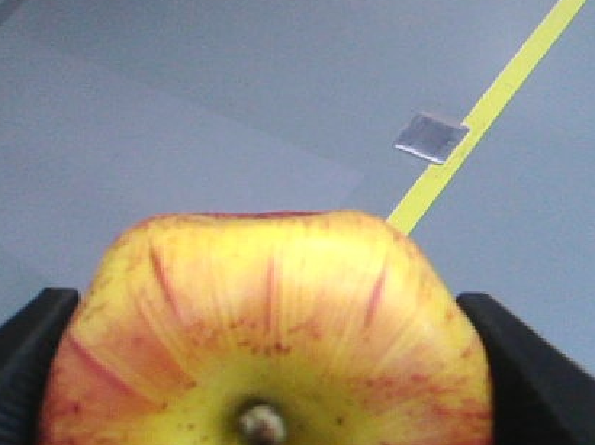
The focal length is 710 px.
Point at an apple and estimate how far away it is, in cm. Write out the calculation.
Pixel: (266, 374)
Edge pixels: (50, 373), (488, 373)
Apparent span = 488 - 50 = 438 px
True span ~ 5.9 cm
Distance = focal length * true span / apparent span = 710 * 5.9 / 438 = 9.6 cm
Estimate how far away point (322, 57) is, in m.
1.800
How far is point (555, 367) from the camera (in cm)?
9.3
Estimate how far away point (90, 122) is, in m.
1.848
